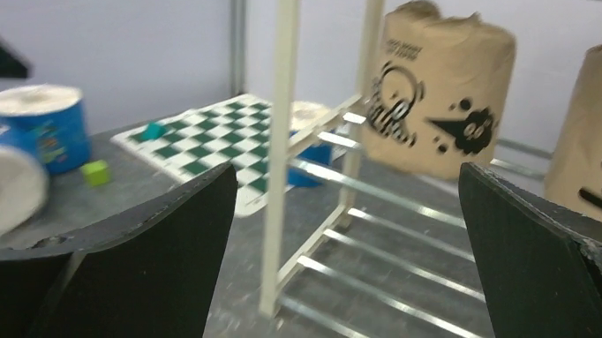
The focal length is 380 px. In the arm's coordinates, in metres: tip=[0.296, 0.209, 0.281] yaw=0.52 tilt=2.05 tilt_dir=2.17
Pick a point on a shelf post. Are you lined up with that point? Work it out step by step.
Shelf post: at (283, 91)
Spot straight below the gripper: below the image
Offset right in the image ≈ -0.048 m
Offset up in the image ≈ 0.142 m
Image right, in the arm's axes = (cos(yaw), sin(yaw)) = (cos(0.52), sin(0.52)) = (0.868, 0.497)
Image up, in the arm's axes = (-sin(yaw), cos(yaw)) = (-0.497, 0.868)
Move = offset right * image right + offset up * image up = -0.048 * (0.868, 0.497) + 0.142 * (-0.497, 0.868) = (-0.112, 0.099) m
Target = tip + move = (0.296, 0.209) + (-0.112, 0.099) = (0.184, 0.308) m
Length of the move = sqrt((-0.112)^2 + 0.099^2) = 0.149 m
Lined up (within 0.02 m)? 0.149 >= 0.02, so no
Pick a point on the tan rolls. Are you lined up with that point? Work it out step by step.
Tan rolls: at (438, 91)
Spot straight below the gripper: below the image
Offset right in the image ≈ 0.062 m
Offset up in the image ≈ 0.126 m
Image right, in the arm's axes = (cos(yaw), sin(yaw)) = (cos(0.52), sin(0.52)) = (0.868, 0.497)
Image up, in the arm's axes = (-sin(yaw), cos(yaw)) = (-0.497, 0.868)
Move = offset right * image right + offset up * image up = 0.062 * (0.868, 0.497) + 0.126 * (-0.497, 0.868) = (-0.009, 0.140) m
Target = tip + move = (0.296, 0.209) + (-0.009, 0.140) = (0.287, 0.349) m
Length of the move = sqrt((-0.009)^2 + 0.140^2) = 0.140 m
Lined up (within 0.02 m)? 0.140 >= 0.02, so no
